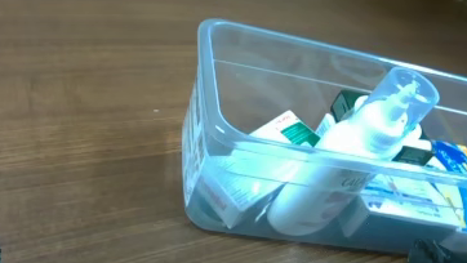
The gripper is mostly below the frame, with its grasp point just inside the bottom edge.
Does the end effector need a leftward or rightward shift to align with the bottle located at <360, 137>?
From what I can see, right.
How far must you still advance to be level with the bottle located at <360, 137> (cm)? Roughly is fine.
That'd be 16 cm.
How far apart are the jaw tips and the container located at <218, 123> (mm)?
140 mm, roughly.
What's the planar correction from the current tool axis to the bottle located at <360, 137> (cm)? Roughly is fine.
The gripper should go 10 cm right and 6 cm down.
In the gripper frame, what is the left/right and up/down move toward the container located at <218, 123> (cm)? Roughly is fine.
You'd move 1 cm right and 4 cm down.
